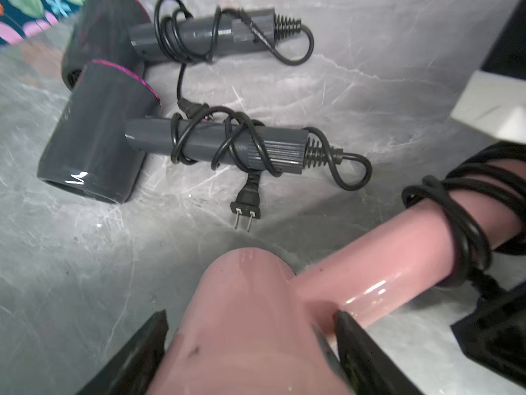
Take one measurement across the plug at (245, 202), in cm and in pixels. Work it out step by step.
Actual size ≈ 2.4 cm
Endpoints: (231, 202), (259, 202)
Size in the image = 259 - 231 = 28 px
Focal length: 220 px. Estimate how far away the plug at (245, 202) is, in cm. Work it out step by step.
Depth = focal length * actual size / size in the image = 220 * 2.4 / 28 = 18.9 cm
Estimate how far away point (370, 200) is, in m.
0.18
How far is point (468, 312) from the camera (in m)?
0.14
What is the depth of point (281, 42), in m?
0.26
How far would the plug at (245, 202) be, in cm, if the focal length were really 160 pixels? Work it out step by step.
Depth = focal length * actual size / size in the image = 160 * 2.4 / 28 = 13.7 cm
